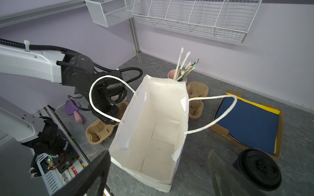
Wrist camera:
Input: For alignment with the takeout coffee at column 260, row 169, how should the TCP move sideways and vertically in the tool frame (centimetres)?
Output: 25.4 cm right and 19.2 cm down, roughly.
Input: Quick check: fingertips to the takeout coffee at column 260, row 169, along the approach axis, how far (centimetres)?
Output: 10.0 cm from the fingertips.
